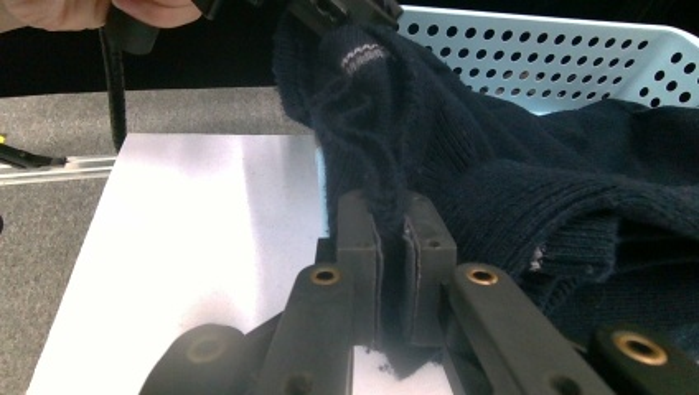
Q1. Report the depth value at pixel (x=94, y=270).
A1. approx. 19.2 centimeters

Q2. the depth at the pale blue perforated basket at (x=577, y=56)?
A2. approx. 28.9 centimeters

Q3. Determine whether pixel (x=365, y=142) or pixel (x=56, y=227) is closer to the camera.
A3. pixel (x=365, y=142)

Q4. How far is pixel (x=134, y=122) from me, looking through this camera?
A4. approx. 121.6 centimeters

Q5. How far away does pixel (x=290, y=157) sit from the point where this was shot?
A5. approx. 26.2 centimeters

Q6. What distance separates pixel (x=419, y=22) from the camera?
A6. approx. 25.8 centimeters

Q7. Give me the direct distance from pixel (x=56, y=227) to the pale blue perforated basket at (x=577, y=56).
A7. approx. 119.7 centimeters

